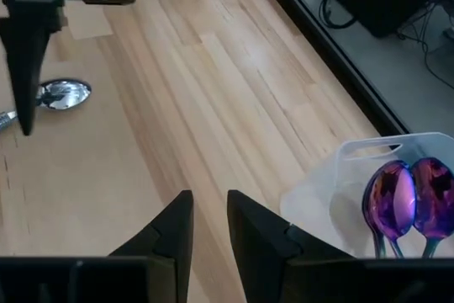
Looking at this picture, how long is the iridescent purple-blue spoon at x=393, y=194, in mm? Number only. 76
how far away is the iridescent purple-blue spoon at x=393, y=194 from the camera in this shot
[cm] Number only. 22.7
